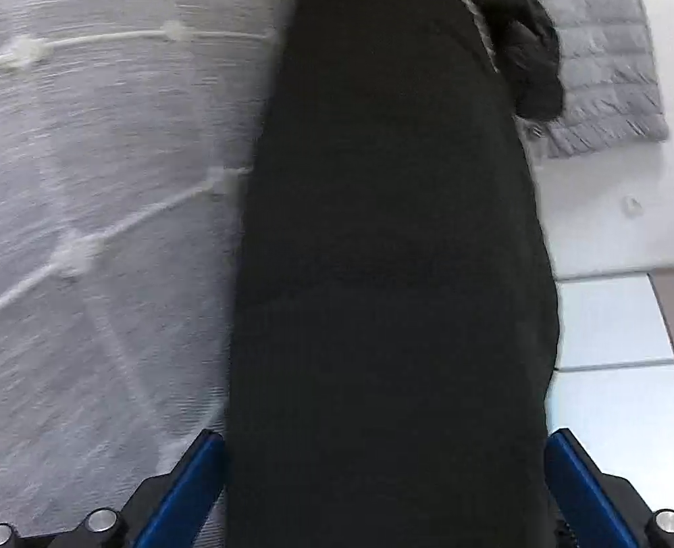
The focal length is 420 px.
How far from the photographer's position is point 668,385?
1071 millimetres

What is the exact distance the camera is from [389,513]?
0.093 metres

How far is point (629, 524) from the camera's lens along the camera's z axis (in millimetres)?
58

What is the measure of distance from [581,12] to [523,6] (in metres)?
0.600

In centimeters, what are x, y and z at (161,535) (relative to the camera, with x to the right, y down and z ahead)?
(-3.7, 5.1, 6.7)

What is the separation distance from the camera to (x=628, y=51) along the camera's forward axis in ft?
4.203

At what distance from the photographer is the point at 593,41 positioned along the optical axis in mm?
1319

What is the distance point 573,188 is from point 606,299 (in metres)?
0.568

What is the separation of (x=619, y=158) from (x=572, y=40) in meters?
0.619

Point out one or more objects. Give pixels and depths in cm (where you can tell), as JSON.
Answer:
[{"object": "grey-white bedspread", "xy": [48, 163]}, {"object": "large black garment", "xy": [392, 318]}, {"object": "grey quilted jacket", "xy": [608, 67], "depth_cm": 134.5}]

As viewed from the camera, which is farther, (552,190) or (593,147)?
(552,190)

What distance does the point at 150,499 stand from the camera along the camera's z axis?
7.3cm

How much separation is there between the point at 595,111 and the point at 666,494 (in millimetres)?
1514

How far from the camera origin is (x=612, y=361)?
4.332ft

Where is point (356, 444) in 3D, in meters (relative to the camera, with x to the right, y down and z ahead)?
(0.004, 0.044, 0.102)

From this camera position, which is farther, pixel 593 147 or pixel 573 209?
pixel 573 209

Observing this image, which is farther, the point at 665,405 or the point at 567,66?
the point at 567,66

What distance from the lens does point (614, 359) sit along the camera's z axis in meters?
1.325
